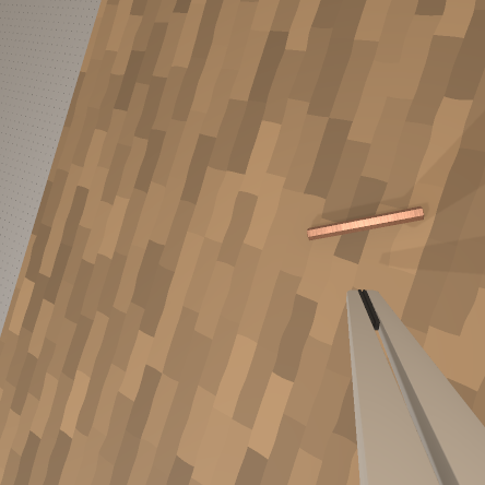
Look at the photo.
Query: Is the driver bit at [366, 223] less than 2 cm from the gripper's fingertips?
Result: No.
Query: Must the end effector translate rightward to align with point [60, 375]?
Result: No.
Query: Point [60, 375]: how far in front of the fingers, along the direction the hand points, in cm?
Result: 4.7 cm.
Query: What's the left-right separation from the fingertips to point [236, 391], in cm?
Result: Left by 7.1 cm.
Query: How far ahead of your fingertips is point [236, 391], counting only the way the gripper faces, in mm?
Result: 8 mm.
